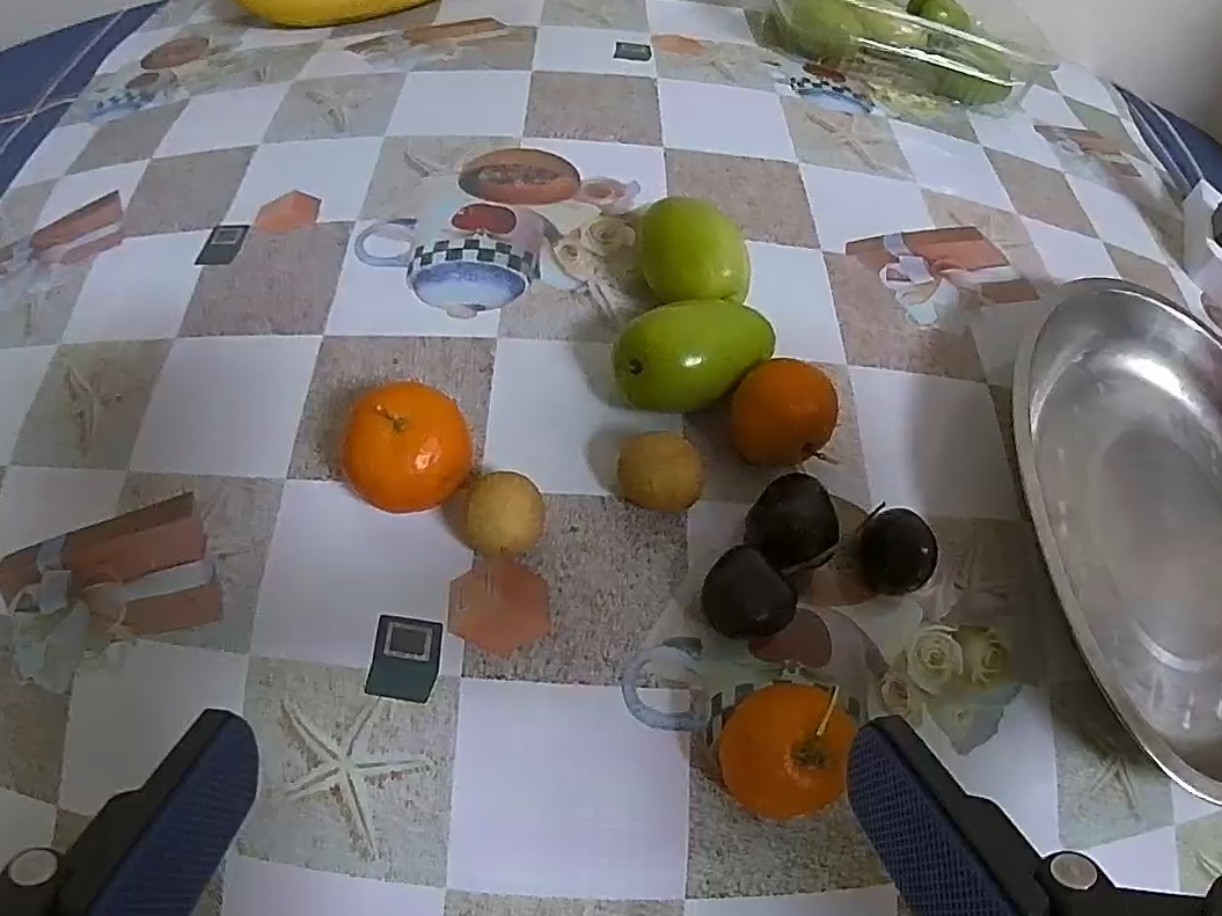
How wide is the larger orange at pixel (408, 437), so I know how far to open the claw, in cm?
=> 3.8
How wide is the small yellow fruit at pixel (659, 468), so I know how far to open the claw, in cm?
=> 2.6
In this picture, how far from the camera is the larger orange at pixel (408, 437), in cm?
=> 20.3
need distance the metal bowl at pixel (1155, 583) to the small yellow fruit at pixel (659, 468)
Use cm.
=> 22.4
